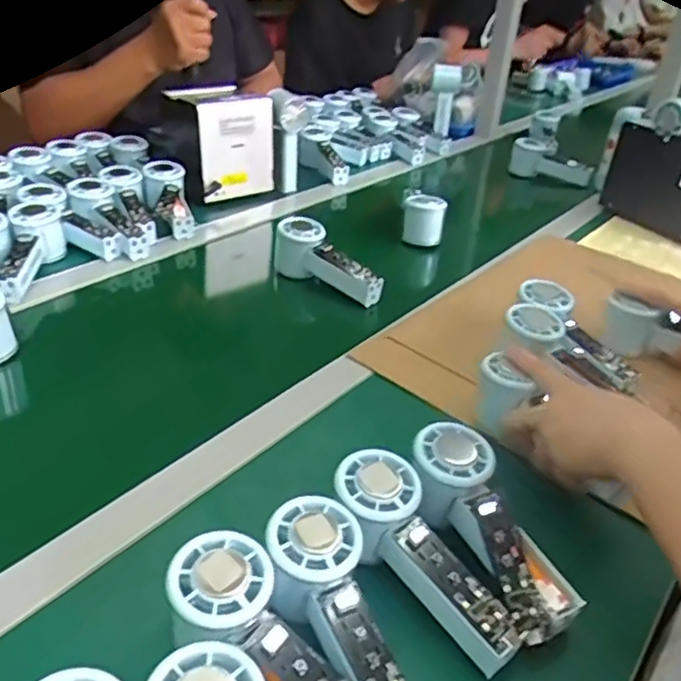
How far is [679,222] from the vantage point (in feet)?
2.986

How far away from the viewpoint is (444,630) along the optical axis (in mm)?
388

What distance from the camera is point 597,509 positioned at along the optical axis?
48.5 centimetres

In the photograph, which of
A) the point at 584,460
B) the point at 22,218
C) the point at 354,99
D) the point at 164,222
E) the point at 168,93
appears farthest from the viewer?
the point at 354,99

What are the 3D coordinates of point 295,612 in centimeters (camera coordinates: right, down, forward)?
(-2.8, 16.7, 38.4)

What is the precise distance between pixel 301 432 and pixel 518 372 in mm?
193

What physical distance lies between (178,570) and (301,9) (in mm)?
1473

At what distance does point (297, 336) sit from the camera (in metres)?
0.797

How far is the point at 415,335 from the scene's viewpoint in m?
0.643

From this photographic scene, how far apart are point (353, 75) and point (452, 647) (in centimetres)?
143.7

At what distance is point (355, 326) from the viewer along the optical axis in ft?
2.386

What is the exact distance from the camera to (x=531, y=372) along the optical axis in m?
0.524

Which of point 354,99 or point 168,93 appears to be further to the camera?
point 354,99

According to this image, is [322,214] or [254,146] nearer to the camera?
[254,146]

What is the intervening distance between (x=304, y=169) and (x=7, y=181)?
46.8 centimetres

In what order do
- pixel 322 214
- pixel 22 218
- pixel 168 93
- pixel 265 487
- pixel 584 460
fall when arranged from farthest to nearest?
pixel 322 214 > pixel 168 93 > pixel 22 218 > pixel 265 487 > pixel 584 460

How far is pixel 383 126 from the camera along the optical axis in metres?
1.169

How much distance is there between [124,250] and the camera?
0.755m

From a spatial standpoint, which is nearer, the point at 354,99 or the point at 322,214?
the point at 322,214

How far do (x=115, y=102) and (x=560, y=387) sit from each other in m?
0.902

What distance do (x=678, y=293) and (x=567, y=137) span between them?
4.361ft

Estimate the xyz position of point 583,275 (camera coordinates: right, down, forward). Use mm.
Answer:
(327, -88, 845)

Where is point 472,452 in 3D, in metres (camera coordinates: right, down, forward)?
(0.094, 0.079, 0.444)
